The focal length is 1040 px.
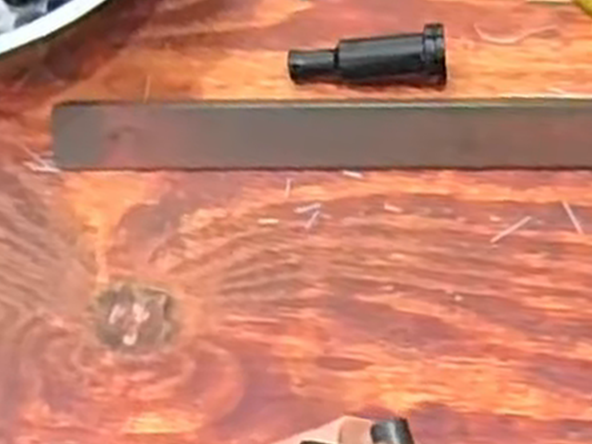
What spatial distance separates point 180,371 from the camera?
38.7 centimetres

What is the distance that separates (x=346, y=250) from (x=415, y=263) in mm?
28

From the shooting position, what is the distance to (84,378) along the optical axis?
39.0cm

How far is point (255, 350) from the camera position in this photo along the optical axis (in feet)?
1.27

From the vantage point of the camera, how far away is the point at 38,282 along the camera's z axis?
41.3cm

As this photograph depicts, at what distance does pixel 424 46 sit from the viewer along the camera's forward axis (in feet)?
1.40

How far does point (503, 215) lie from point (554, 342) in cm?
5.7

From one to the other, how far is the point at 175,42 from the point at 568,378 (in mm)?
228

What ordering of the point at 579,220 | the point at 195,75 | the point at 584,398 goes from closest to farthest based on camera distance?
the point at 584,398 → the point at 579,220 → the point at 195,75

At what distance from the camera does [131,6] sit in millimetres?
481

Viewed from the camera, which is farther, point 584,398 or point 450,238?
point 450,238

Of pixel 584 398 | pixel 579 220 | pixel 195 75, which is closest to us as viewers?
pixel 584 398

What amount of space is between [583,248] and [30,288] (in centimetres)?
21.5

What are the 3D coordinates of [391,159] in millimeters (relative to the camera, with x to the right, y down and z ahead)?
(39, -26, 425)

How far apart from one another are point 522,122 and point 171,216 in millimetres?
146

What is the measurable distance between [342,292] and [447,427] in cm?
6.6

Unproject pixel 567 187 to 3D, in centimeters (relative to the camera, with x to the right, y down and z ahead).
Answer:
(10.9, -1.4, 41.2)

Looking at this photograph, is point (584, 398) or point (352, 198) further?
point (352, 198)

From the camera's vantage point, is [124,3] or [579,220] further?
[124,3]

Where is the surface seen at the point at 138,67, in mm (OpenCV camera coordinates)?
(-69, -68, 463)

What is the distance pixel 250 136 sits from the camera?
42.7cm

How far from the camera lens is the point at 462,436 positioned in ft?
1.19

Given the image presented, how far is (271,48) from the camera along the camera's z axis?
46.4 cm
